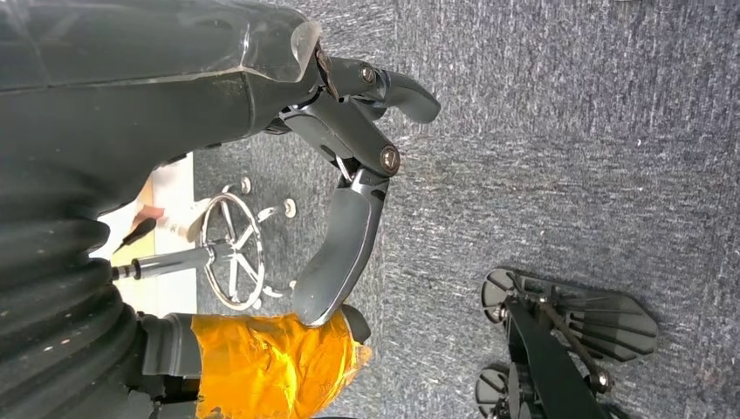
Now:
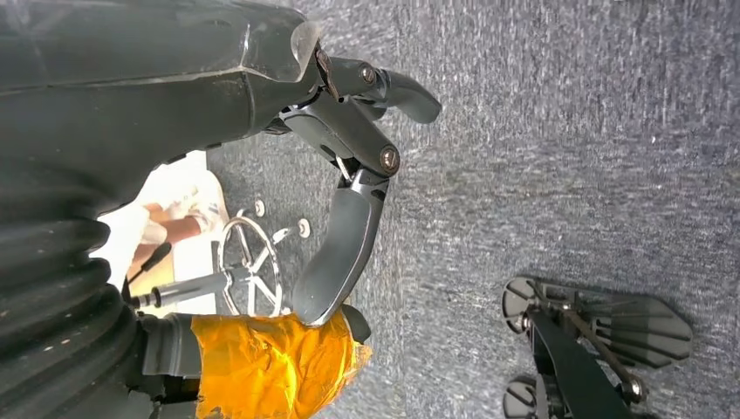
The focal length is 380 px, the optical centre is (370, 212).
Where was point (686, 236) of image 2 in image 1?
[661, 238]
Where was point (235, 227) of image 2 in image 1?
[220, 203]
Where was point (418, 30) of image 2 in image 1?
[417, 14]
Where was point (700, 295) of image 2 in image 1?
[669, 295]
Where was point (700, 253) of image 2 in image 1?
[672, 255]
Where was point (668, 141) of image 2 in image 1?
[653, 145]
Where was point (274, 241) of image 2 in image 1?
[259, 219]
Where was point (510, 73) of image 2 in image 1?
[505, 66]
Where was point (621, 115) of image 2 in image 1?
[611, 116]
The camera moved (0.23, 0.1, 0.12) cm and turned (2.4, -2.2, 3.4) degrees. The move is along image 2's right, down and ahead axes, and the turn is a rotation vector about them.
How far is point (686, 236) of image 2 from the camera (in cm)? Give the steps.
In image 1: (661, 238)
Lens distortion: small
Without the rotation = (661, 238) rotated by (-2.4, 2.2, -3.4) degrees = (687, 237)
Shift in x = 687 − 686 = 1 px, too small to triangulate
Depth by eye ≈ 42.1 cm
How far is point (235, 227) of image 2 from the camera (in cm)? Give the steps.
In image 1: (220, 203)
Lens distortion: small
Without the rotation = (220, 203) rotated by (-2.4, 2.2, -3.4) degrees = (237, 227)
Shift in x = 237 − 235 = 2 px, too small to triangulate
Depth by eye ≈ 97.9 cm
